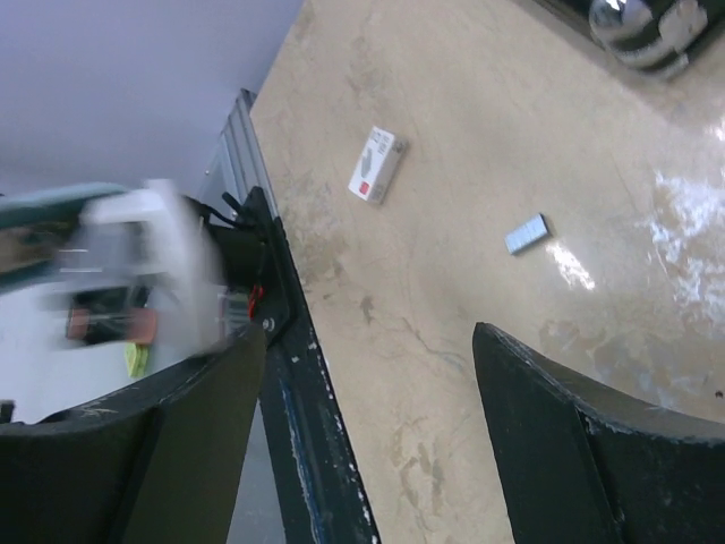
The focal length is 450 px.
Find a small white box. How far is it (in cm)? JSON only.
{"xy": [383, 147], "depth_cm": 33.8}
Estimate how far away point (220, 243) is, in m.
0.44
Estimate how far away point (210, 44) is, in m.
0.57
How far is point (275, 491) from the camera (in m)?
0.40
